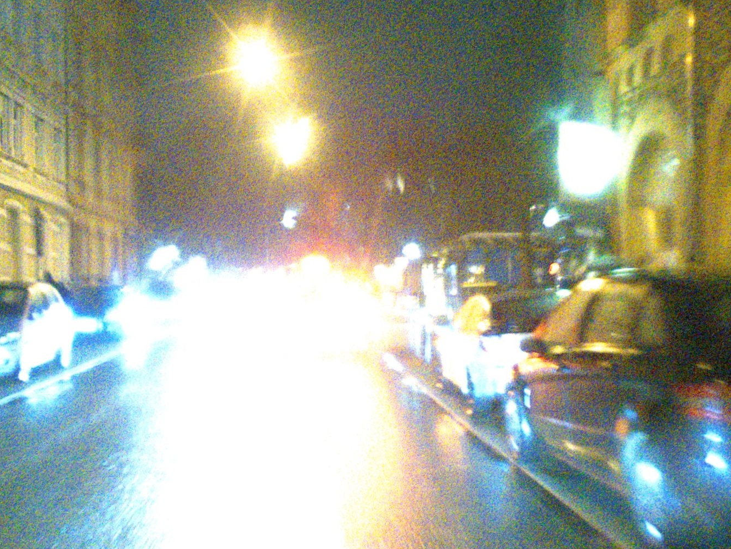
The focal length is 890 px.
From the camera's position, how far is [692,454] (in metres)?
4.74

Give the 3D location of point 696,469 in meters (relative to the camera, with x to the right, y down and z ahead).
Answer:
(1.77, 1.00, 4.83)

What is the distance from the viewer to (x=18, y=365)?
14.1 metres

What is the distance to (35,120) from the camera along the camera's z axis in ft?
99.8

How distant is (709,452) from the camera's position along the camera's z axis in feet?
15.4

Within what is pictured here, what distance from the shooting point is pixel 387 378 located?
1458cm

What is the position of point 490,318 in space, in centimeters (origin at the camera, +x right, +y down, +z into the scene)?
(137, 46, 983)

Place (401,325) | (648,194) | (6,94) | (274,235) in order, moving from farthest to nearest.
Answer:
(274,235) → (6,94) → (401,325) → (648,194)

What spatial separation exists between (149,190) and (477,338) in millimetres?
45118

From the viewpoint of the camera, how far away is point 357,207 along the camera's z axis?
62.6 metres

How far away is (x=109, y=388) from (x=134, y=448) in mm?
5153

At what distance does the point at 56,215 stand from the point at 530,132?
58.3 feet

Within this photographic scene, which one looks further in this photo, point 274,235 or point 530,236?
point 274,235

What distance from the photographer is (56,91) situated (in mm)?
32991

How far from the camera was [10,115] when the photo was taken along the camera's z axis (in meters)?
27.9

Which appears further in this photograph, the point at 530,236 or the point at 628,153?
the point at 530,236

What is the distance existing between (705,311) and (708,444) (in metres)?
0.66

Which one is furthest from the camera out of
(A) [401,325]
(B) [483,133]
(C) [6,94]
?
(B) [483,133]

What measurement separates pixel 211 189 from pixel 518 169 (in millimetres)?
33494

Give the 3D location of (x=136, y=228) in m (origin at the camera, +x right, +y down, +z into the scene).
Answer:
(-12.62, -2.41, 48.31)

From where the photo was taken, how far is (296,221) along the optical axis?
60.8m

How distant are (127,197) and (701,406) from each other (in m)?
43.7

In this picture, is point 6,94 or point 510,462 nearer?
point 510,462
